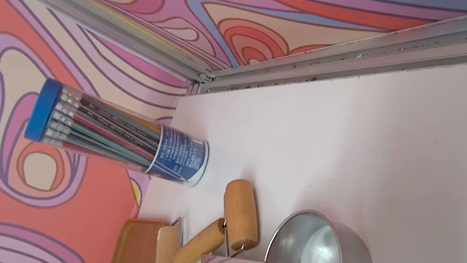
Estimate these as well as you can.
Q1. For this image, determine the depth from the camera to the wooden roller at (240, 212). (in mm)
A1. 290 millimetres.

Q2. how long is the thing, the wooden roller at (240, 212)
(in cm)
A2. 7 centimetres.

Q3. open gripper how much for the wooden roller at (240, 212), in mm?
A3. 34 millimetres.

